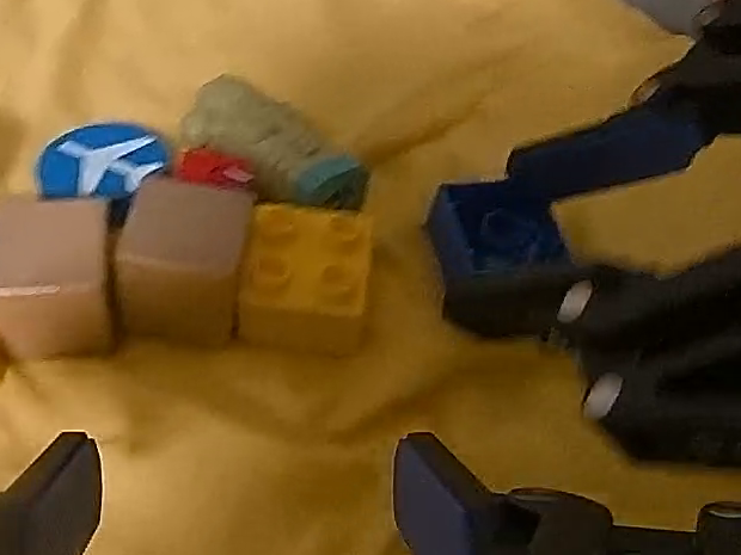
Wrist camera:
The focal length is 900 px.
To centre the round blue plane disc at 104,162 in the photo, should the camera be panned right or left?
=> left
With zero at the image's left edge, would a horizontal ruler reading at the yellow brick at 307,276 exceed one at the round blue plane disc at 104,162?
=> yes
If you read the image row by row starting at the bottom edge, which of the yellow brick at 307,276 or the round blue plane disc at 104,162 comes up first?
=> the yellow brick
